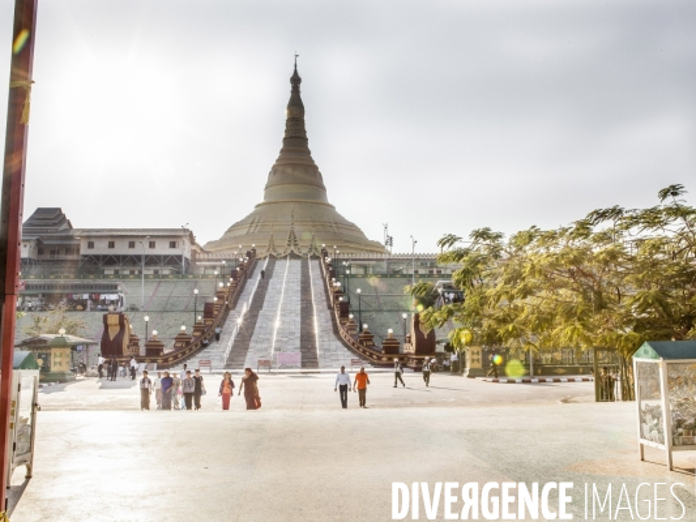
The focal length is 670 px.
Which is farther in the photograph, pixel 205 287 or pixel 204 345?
pixel 205 287

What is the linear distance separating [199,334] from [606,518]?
115ft

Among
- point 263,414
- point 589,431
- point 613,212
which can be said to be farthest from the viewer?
point 613,212

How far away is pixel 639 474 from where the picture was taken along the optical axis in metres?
8.03

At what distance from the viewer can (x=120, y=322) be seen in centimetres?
3628

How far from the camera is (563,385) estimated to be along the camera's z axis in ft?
88.7

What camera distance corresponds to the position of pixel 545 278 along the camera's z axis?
18.4 meters

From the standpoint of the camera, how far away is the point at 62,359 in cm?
2923

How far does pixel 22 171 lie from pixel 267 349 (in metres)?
33.6

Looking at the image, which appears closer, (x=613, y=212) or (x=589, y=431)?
(x=589, y=431)

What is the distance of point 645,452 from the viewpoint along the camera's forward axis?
9.28 metres

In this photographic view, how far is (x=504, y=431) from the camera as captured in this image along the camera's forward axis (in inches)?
446

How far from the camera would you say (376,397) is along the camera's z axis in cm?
2167

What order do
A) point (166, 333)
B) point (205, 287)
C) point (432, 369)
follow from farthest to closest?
point (205, 287), point (166, 333), point (432, 369)

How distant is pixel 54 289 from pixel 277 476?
208 ft

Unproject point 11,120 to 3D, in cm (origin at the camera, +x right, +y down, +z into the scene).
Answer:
(-241, -100, 476)

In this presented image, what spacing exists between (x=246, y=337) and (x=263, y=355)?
3796mm

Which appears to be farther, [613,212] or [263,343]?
[263,343]

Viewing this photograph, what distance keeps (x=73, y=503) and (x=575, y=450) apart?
656 cm

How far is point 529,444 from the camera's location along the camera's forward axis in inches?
393

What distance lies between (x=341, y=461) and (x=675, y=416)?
4296 mm

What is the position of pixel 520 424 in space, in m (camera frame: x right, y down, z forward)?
(3.13, 2.98, 12.17)

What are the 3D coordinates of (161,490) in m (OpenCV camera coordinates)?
(-2.05, 2.52, 7.32)
